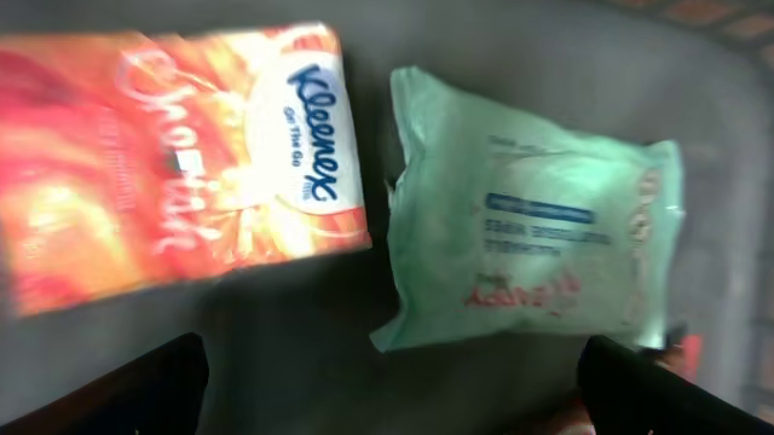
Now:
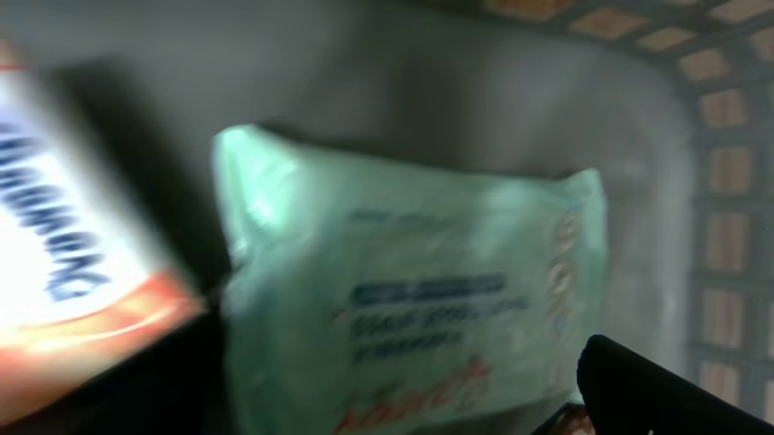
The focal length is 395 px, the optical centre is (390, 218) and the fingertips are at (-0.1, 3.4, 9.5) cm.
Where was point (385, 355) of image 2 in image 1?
[505, 251]
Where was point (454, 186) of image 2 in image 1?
[563, 132]
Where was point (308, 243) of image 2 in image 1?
[455, 155]
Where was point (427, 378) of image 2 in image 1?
[532, 280]
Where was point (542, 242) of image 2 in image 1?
[627, 190]
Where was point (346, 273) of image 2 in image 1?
[481, 182]
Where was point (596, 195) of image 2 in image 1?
[675, 160]
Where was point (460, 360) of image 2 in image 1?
[557, 272]
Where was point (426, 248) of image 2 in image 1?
[539, 176]
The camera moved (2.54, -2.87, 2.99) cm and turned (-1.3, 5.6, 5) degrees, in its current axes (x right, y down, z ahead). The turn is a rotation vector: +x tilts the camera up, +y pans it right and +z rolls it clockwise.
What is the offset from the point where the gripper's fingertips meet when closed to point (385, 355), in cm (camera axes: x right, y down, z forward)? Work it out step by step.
In image 1: (505, 251)
Lens distortion: small
Corrected for the turn = (505, 251) rotated by (1.3, -5.6, -5) degrees = (466, 233)
Shift in y = 233 − 355 = -122 px
Pixels from centre = 233 − 218 = 15 px
Depth = (focal length × move down − pixels from centre × move ahead) ÷ shift = (395 × (-2.87) − 15 × 2.99) ÷ (-122) = (-1133.65 − 44.85) ÷ (-122) = -1178.5 ÷ (-122) = 9.7 cm
Right of the camera = (x − centre x) × depth ÷ focal length = (385 − 390) × 9.7 ÷ 395 = -0.1 cm
Down from the camera = (y − centre y) × depth ÷ focal length = (355 − 218) × 9.7 ÷ 395 = 3.4 cm
Offset = (right, down, depth) − fingertips = (-0.1, 3.4, 9.7) − (-0.1, 3.4, 9.5) = (0.0, 0.0, 0.2) cm
Between the fingers? yes
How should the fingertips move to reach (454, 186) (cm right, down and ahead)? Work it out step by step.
In image 1: (563, 132)
Lens distortion: small
Corrected for the turn = (563, 132) rotated by (1.3, -5.6, -5) degrees = (511, 113)
Shift in y = 113 − 186 = -73 px
Pixels from centre = 113 − 218 = -105 px
Depth = (focal length × move down − pixels from centre × move ahead) ÷ shift = (395 × (-2.87) − (-105) × 2.99) ÷ (-73) = (-1133.65 − (-313.95)) ÷ (-73) = -819.7 ÷ (-73) = 11.2 cm
Right of the camera = (x − centre x) × depth ÷ focal length = (454 − 390) × 11.2 ÷ 395 = 1.8 cm
Down from the camera = (y − centre y) × depth ÷ focal length = (186 − 218) × 11.2 ÷ 395 = -0.9 cm
Offset = (right, down, depth) − fingertips = (1.8, -0.9, 11.2) − (-0.1, 3.4, 9.5) = (1.9, -4.3, 1.7) cm
Between the fingers? no
